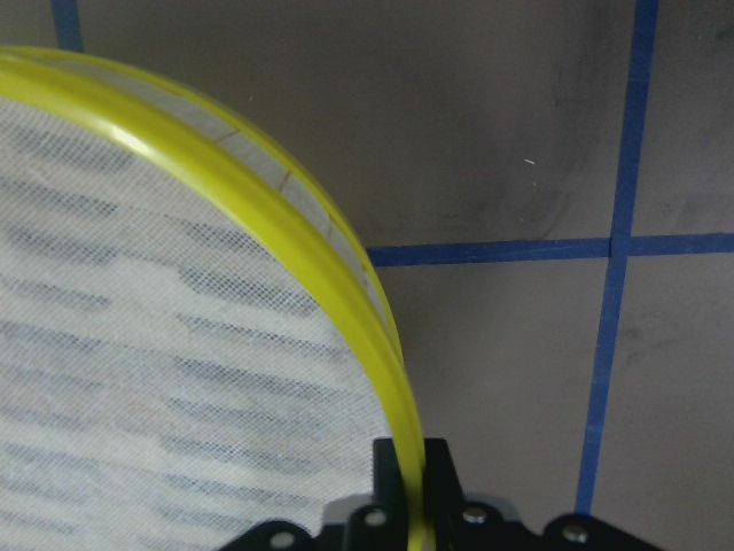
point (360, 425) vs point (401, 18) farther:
point (401, 18)
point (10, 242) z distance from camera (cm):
14.9
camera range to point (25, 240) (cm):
14.9
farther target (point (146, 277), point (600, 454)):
point (600, 454)
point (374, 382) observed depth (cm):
12.6
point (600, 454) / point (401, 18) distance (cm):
24.8
